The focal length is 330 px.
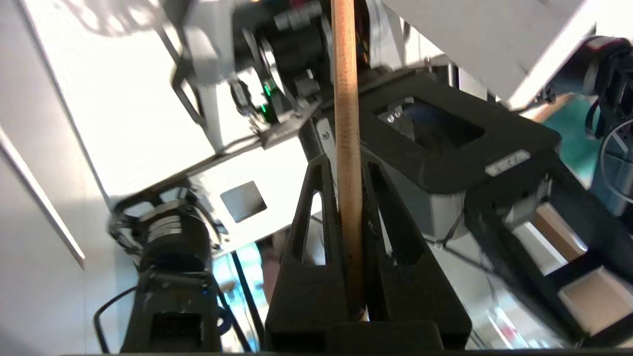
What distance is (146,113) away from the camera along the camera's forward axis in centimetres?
94.7

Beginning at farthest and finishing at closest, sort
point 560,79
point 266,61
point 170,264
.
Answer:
point 266,61 > point 560,79 > point 170,264

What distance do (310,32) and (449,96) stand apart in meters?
0.442

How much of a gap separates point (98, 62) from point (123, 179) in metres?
0.422

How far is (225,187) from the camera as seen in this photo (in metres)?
0.462

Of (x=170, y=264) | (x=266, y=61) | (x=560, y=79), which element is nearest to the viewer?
(x=170, y=264)

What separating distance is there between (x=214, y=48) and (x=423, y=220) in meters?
0.545

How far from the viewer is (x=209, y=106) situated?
2.444 feet

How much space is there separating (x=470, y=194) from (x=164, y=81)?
87.8 cm

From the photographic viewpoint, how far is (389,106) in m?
0.428

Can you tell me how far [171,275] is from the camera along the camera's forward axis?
0.375 metres

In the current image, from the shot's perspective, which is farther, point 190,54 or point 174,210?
point 190,54

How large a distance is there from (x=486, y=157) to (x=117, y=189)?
1.158 m

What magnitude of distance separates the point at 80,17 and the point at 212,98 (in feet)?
1.128

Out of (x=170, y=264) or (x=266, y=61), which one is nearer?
(x=170, y=264)

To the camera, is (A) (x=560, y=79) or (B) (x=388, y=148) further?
(A) (x=560, y=79)

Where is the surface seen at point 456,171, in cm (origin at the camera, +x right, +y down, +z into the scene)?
(12.5, -0.6, 29.1)

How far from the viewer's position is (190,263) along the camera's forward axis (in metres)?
0.394

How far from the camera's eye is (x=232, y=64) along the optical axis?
26.98 inches

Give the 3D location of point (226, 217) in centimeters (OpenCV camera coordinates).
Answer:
(-13.6, 5.9, 48.8)

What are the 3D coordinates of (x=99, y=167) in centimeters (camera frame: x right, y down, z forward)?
(-68.3, -3.3, 101.1)

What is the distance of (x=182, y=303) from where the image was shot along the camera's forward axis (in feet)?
1.144

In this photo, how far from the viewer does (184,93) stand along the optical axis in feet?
2.355
